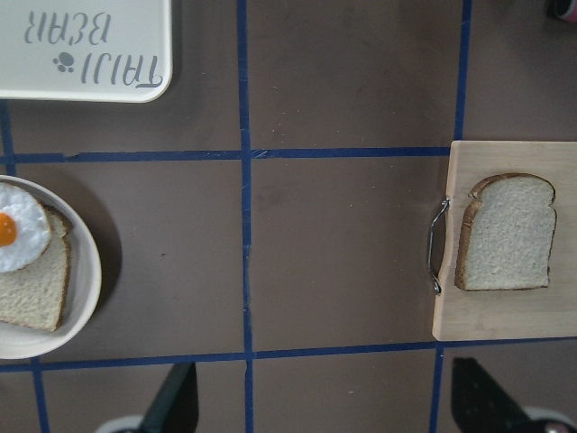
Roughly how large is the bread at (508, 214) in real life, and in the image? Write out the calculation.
Physical size: about 13.2 cm
Edge pixels: (500, 288), (514, 173)
Apparent size = sqrt((514 - 500)^2 + (288 - 173)^2) = 116 px
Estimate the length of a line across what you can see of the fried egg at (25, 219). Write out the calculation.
Physical size: about 7.7 cm
Edge pixels: (25, 191), (25, 265)
Apparent size = 265 - 191 = 74 px
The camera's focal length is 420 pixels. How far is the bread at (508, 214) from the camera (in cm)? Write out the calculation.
Depth = focal length * physical size / apparent size = 420 * 13.2 / 116 = 47.8 cm
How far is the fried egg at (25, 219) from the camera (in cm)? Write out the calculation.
Depth = focal length * physical size / apparent size = 420 * 7.7 / 74 = 43.7 cm
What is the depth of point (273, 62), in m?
0.43
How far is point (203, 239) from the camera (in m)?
0.47
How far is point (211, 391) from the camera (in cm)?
50.5
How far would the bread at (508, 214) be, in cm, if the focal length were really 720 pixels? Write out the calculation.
Depth = focal length * physical size / apparent size = 720 * 13.2 / 116 = 81.9 cm
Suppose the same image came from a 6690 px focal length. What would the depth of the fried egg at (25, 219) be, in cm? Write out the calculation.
Depth = focal length * physical size / apparent size = 6690 * 7.7 / 74 = 696.1 cm
